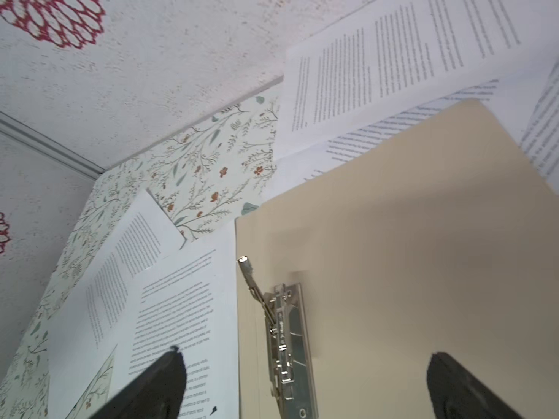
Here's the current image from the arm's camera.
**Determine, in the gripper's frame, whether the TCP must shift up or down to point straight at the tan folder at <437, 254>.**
It's down.

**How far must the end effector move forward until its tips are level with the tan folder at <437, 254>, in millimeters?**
Close to 100 mm.

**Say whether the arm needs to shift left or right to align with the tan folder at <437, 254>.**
Going by the photo, right.

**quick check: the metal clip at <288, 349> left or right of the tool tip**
Left, I think.

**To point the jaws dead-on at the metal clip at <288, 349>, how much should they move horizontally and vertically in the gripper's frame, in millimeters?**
Move 15 mm left and 105 mm down.

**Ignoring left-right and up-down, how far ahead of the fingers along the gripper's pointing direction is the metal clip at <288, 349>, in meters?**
0.090 m forward.

